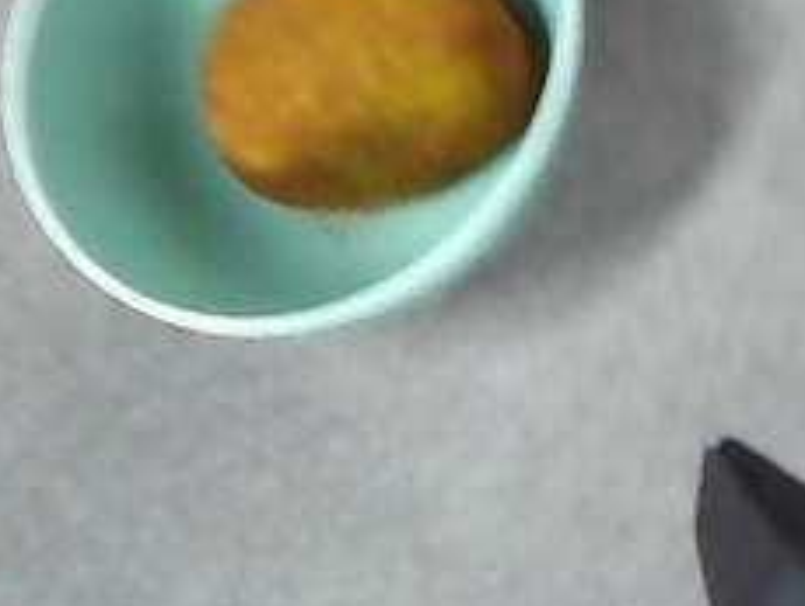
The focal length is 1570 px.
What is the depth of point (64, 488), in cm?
35.8
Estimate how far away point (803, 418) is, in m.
0.307
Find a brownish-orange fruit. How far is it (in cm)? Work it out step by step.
Position in the image: (365, 71)
Edge pixels: (211, 133), (512, 16)
Size in pixels = sqrt((512 - 211)^2 + (133 - 16)^2) = 323 px
Physical size ≈ 6.5 cm
Distance = focal length * physical size / size in pixels = 1570 * 6.5 / 323 = 31.6 cm
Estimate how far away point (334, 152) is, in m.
0.313
